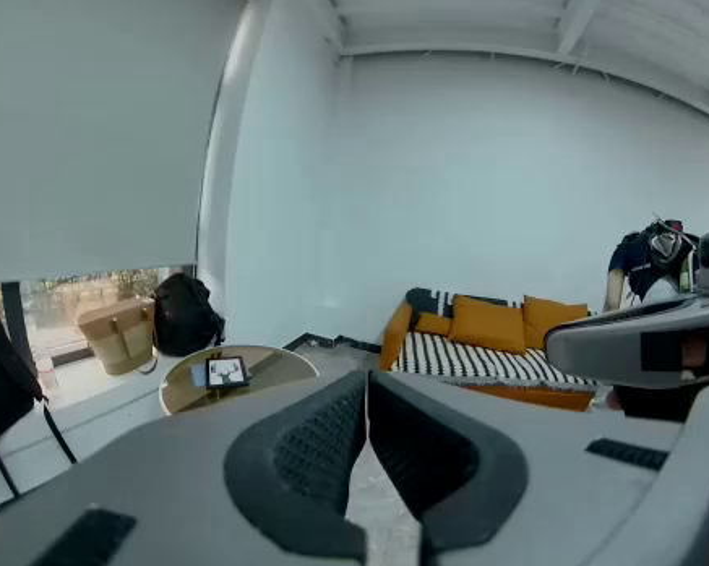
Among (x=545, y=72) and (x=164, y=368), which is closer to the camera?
(x=164, y=368)

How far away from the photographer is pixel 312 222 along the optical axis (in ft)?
6.12

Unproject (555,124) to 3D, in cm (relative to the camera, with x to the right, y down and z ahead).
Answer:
(170.0, -130.4, 143.3)

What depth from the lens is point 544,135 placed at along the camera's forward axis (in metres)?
1.49

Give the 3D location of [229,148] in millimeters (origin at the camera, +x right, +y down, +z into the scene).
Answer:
(-694, -718, 1145)

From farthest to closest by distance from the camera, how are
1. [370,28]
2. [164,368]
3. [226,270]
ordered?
[370,28] > [226,270] > [164,368]

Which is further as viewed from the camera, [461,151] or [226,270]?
[461,151]

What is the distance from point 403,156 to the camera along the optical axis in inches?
75.35

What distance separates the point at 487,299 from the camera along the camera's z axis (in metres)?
1.82

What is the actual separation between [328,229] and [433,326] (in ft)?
3.85

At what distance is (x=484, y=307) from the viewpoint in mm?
1724

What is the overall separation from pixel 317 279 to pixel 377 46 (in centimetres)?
221.6

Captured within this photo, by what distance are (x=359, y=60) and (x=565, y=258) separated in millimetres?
2675

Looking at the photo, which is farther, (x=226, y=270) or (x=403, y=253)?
(x=403, y=253)

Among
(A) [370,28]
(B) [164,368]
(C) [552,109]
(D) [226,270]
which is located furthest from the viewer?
(A) [370,28]

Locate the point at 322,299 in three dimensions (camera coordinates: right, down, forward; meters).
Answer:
(-0.291, 0.148, 2.204)

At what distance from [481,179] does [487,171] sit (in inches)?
3.56

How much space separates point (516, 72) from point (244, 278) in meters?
2.75

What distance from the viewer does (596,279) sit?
1.54 m

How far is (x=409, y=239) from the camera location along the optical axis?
2.02 m

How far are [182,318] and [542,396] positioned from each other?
198.8 centimetres

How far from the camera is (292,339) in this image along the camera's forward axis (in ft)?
6.22

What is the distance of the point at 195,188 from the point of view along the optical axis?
3.716 feet
